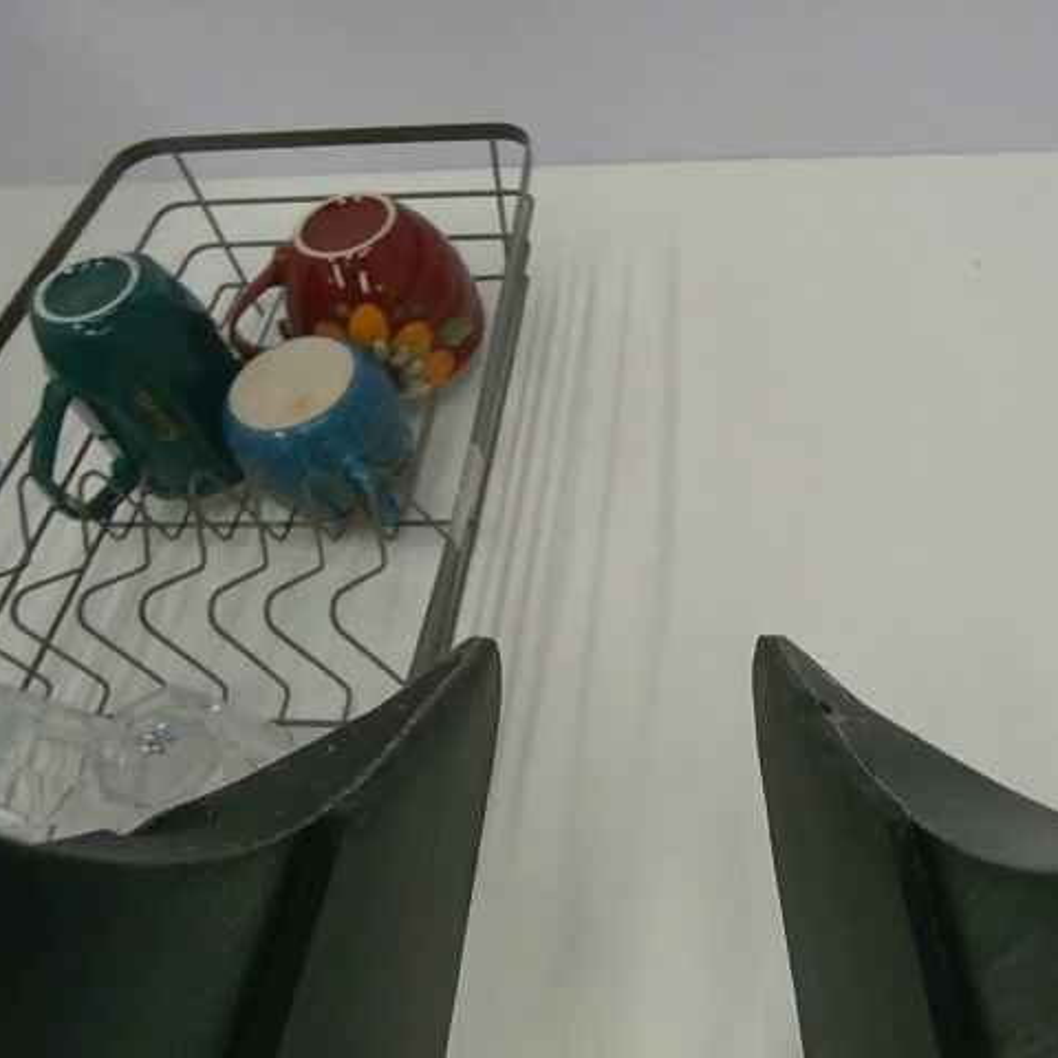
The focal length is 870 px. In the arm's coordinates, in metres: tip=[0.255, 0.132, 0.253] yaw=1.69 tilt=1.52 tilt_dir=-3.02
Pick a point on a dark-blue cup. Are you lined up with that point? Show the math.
Dark-blue cup: at (316, 417)
Spot straight below the gripper: (689, 953)
Offset right in the picture ≈ -0.162 m
Offset up in the picture ≈ 0.213 m
Picture right, in the arm's axes = (cos(yaw), sin(yaw)) = (cos(1.69), sin(1.69)) = (-0.119, 0.993)
Picture up, in the arm's axes = (-sin(yaw), cos(yaw)) = (-0.993, -0.119)
Move = offset right × picture right + offset up × picture up = -0.162 × (-0.119, 0.993) + 0.213 × (-0.993, -0.119) = (-0.192, -0.186) m
Target = tip + move = (0.255, 0.132) + (-0.192, -0.186) = (0.063, -0.054) m
Distance to move = √((-0.192)² + (-0.186)²) = 0.267 m
Lined up (within 0.02 m)? 0.267 ≥ 0.02, so no
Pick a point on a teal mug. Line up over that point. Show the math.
Teal mug: at (133, 351)
Spot straight below the gripper: (689, 953)
Offset right in the picture ≈ -0.239 m
Offset up in the picture ≈ 0.229 m
Picture right, in the arm's axes = (cos(yaw), sin(yaw)) = (cos(1.69), sin(1.69)) = (-0.119, 0.993)
Picture up, in the arm's axes = (-sin(yaw), cos(yaw)) = (-0.993, -0.119)
Move = offset right × picture right + offset up × picture up = -0.239 × (-0.119, 0.993) + 0.229 × (-0.993, -0.119) = (-0.199, -0.265) m
Target = tip + move = (0.255, 0.132) + (-0.199, -0.265) = (0.056, -0.133) m
Distance to move = √((-0.199)² + (-0.265)²) = 0.331 m
Lined up already (within 0.02 m)? 0.331 ≥ 0.02, so no
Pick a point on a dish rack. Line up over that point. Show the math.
Dish rack: at (252, 605)
Spot straight below the gripper: (689, 953)
Offset right in the picture ≈ -0.221 m
Offset up in the picture ≈ 0.170 m
Picture right, in the arm's axes = (cos(yaw), sin(yaw)) = (cos(1.69), sin(1.69)) = (-0.119, 0.993)
Picture up, in the arm's axes = (-sin(yaw), cos(yaw)) = (-0.993, -0.119)
Move = offset right × picture right + offset up × picture up = -0.221 × (-0.119, 0.993) + 0.170 × (-0.993, -0.119) = (-0.143, -0.240) m
Target = tip + move = (0.255, 0.132) + (-0.143, -0.240) = (0.112, -0.108) m
Distance to move = √((-0.143)² + (-0.240)²) = 0.279 m
Lined up already (within 0.02 m)? 0.279 ≥ 0.02, so no
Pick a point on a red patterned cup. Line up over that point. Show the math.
Red patterned cup: at (369, 274)
Spot straight below the gripper: (689, 953)
Offset right in the picture ≈ -0.149 m
Offset up in the picture ≈ 0.302 m
Picture right, in the arm's axes = (cos(yaw), sin(yaw)) = (cos(1.69), sin(1.69)) = (-0.119, 0.993)
Picture up, in the arm's axes = (-sin(yaw), cos(yaw)) = (-0.993, -0.119)
Move = offset right × picture right + offset up × picture up = -0.149 × (-0.119, 0.993) + 0.302 × (-0.993, -0.119) = (-0.282, -0.184) m
Target = tip + move = (0.255, 0.132) + (-0.282, -0.184) = (-0.027, -0.052) m
Distance to move = √((-0.282)² + (-0.184)²) = 0.337 m
Lined up already (within 0.02 m)? 0.337 ≥ 0.02, so no
